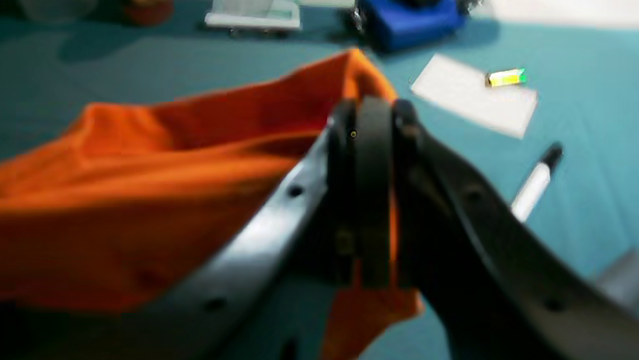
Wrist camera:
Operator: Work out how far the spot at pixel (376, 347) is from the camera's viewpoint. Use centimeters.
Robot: Relative to the camera, the spot at pixel (376, 347) sits at a depth of 35.4 centimeters.
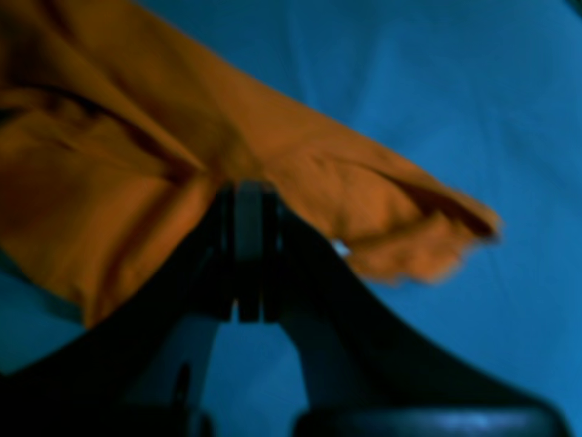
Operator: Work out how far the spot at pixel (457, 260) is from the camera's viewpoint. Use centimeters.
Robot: Relative to the camera, the spot at pixel (457, 260) sits at a depth of 27.2 centimeters.
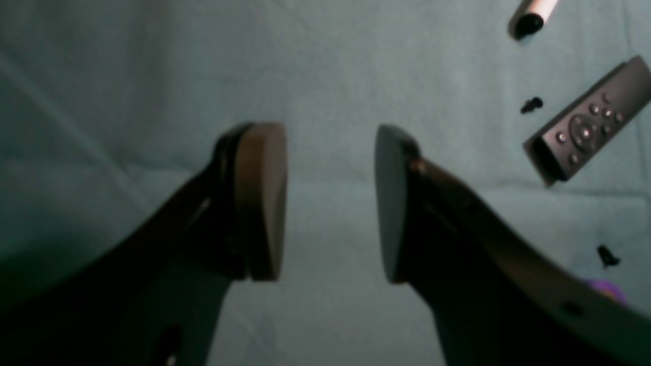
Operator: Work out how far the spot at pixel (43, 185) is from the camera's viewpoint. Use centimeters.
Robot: Relative to the camera, the spot at pixel (43, 185) sits at a depth of 15.7 centimeters.
